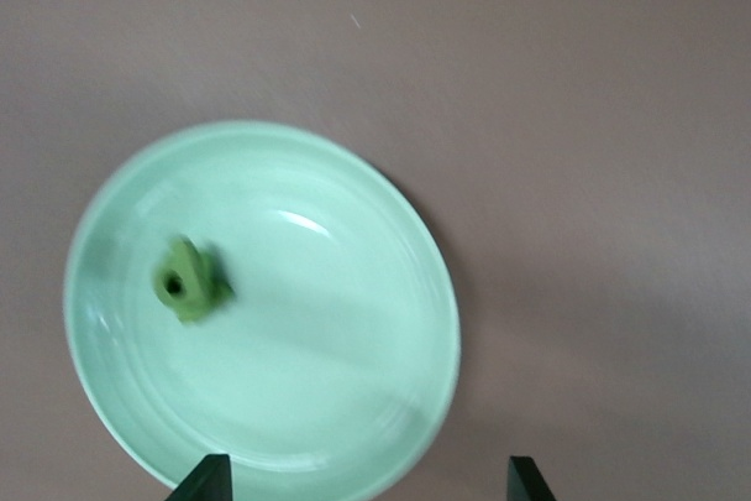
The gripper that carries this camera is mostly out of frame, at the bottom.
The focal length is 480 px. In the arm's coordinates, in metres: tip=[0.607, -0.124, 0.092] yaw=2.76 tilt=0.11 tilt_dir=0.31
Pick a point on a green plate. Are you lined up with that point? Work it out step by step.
Green plate: pixel (409, 396)
Going straight down, the gripper lands at: (394, 392)
Offset right in the picture: about 0.008 m
Offset up in the picture: about -0.001 m
Picture right, in the arm's axes = (cos(yaw), sin(yaw)) = (cos(2.76), sin(2.76)) = (-0.928, 0.372)
Picture up, in the arm's axes = (-sin(yaw), cos(yaw)) = (-0.372, -0.928)
Move = offset right * picture right + offset up * picture up = 0.008 * (-0.928, 0.372) + (-0.001) * (-0.372, -0.928) = (-0.007, 0.004) m
Goal = tip + move = (0.607, -0.124) + (-0.007, 0.004) = (0.600, -0.120) m
Distance to move = sqrt((-0.007)^2 + 0.004^2) = 0.008 m
Lined up (within 0.02 m)? 0.008 < 0.02, so yes
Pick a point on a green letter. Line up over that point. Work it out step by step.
Green letter: pixel (185, 280)
Going straight down, the gripper lands at: (394, 392)
Offset right in the picture: about -0.097 m
Offset up in the picture: about 0.062 m
Picture right, in the arm's axes = (cos(yaw), sin(yaw)) = (cos(2.76), sin(2.76)) = (-0.928, 0.372)
Picture up, in the arm's axes = (-sin(yaw), cos(yaw)) = (-0.372, -0.928)
Move = offset right * picture right + offset up * picture up = -0.097 * (-0.928, 0.372) + 0.062 * (-0.372, -0.928) = (0.067, -0.094) m
Goal = tip + move = (0.607, -0.124) + (0.067, -0.094) = (0.674, -0.218) m
Distance to move = sqrt(0.067^2 + (-0.094)^2) = 0.115 m
Lined up to begin with (within 0.02 m)? 0.115 >= 0.02, so no
